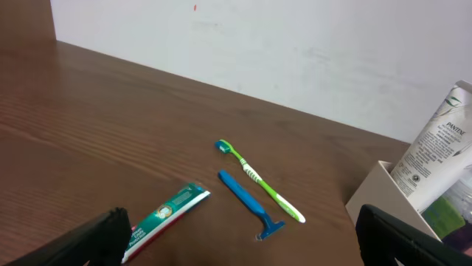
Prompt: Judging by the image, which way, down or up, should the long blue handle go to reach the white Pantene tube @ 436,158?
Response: up

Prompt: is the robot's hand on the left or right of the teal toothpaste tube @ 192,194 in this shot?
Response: right

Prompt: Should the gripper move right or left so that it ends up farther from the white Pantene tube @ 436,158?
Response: left

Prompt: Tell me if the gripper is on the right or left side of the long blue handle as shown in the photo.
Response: left

